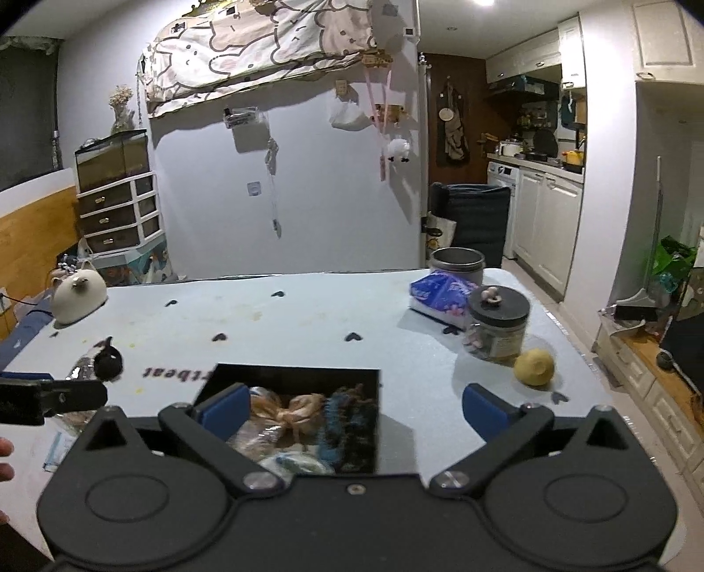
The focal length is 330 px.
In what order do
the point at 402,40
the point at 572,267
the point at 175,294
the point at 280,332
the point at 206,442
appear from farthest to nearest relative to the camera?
the point at 572,267 → the point at 402,40 → the point at 175,294 → the point at 280,332 → the point at 206,442

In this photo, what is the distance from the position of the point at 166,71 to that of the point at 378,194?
1.057 m

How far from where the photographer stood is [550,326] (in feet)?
1.657

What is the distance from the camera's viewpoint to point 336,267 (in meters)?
1.367

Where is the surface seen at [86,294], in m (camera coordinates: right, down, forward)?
(-0.674, -0.027, 0.606)

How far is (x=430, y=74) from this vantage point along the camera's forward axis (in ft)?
8.424

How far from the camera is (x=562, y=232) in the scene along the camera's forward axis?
179.8 centimetres

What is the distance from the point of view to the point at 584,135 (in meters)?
1.423

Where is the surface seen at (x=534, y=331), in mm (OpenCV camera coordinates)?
(301, 45, 500)

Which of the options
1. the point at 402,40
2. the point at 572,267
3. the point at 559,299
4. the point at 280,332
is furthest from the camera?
the point at 559,299

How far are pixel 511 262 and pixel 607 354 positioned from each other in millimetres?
1411

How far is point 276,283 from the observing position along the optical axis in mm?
707

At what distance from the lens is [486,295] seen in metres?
0.443

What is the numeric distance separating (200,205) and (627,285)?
6.924 feet

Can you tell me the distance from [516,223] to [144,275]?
8.671ft

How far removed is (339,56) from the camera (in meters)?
0.930

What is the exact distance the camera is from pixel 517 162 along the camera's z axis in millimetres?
2265

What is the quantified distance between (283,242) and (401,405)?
1.074 metres

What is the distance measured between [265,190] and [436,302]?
0.968 meters

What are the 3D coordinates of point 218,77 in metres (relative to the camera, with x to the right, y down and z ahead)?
(-0.529, -0.866, 0.940)

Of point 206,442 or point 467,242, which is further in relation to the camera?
point 467,242

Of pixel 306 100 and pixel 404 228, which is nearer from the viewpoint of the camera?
pixel 306 100

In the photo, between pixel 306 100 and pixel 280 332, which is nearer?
pixel 280 332
